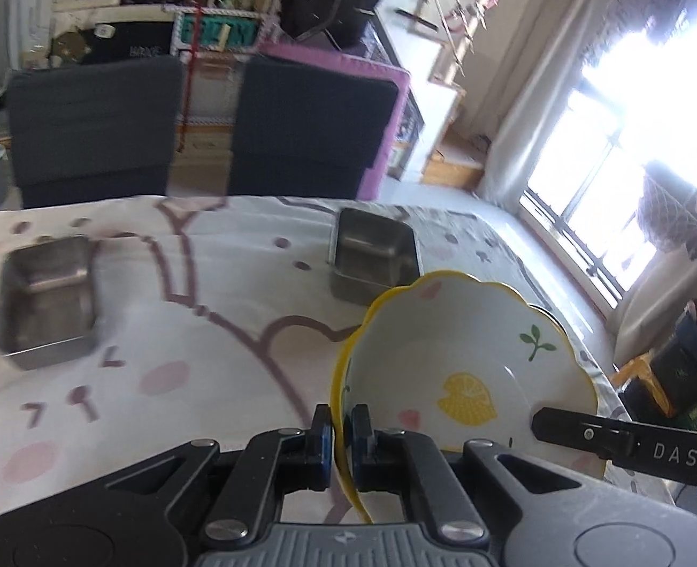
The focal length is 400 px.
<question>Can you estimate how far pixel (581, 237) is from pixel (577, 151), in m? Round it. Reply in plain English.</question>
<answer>The distance of pixel (577, 151) from pixel (581, 237) is about 0.6 metres.</answer>
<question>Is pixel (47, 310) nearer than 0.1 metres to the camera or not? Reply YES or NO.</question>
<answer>NO.</answer>
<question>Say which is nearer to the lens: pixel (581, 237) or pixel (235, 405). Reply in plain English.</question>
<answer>Between pixel (235, 405) and pixel (581, 237), the nearer to the camera turns out to be pixel (235, 405).</answer>
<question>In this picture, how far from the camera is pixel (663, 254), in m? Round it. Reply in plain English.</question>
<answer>The camera sees pixel (663, 254) at a depth of 1.6 metres.</answer>
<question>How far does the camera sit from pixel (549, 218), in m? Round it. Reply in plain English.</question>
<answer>Pixel (549, 218) has a depth from the camera of 2.5 metres.</answer>
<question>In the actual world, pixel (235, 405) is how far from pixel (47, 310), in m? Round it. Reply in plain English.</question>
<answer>distance from pixel (235, 405) to pixel (47, 310) is roughly 0.2 metres</answer>
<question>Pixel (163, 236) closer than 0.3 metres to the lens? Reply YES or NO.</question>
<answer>NO.</answer>
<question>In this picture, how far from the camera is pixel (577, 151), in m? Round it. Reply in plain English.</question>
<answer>The photo places pixel (577, 151) at a depth of 2.2 metres.</answer>
